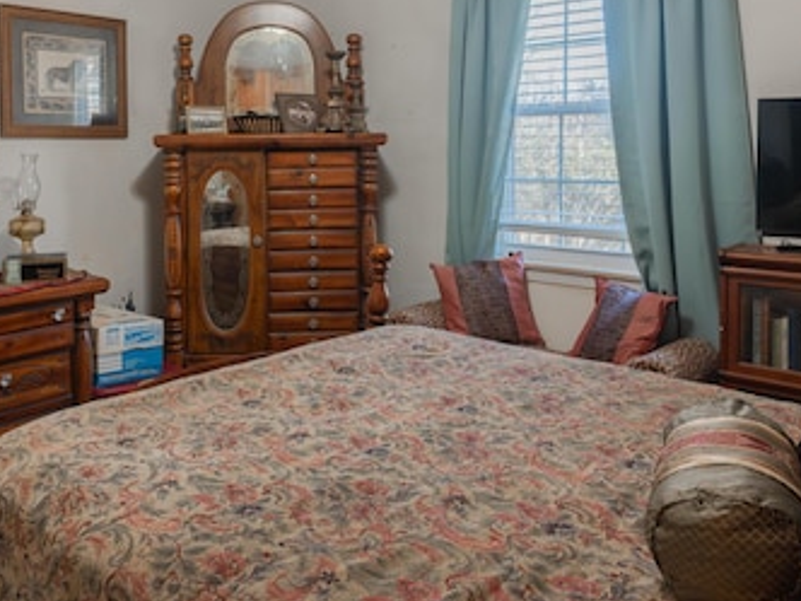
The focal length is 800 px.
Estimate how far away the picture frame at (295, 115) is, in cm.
411.7
